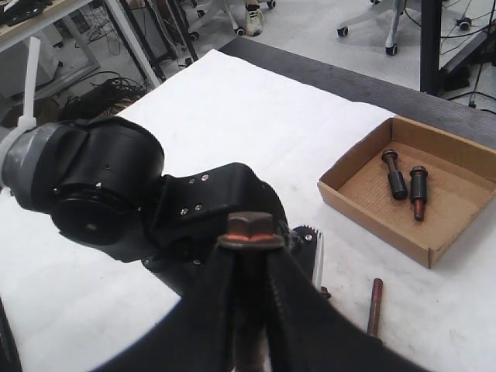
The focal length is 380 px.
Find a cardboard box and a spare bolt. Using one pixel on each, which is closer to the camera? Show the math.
Cardboard box: pixel (371, 221), depth ≈ 43.0 cm
Spare bolt: pixel (373, 306), depth ≈ 38.7 cm
Compare the depths: 38.7 < 43.0
Answer: spare bolt
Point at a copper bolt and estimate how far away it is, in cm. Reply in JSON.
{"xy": [249, 229], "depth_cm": 10.7}
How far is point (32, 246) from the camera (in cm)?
61.1
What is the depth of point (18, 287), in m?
0.557
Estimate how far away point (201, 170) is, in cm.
61.7
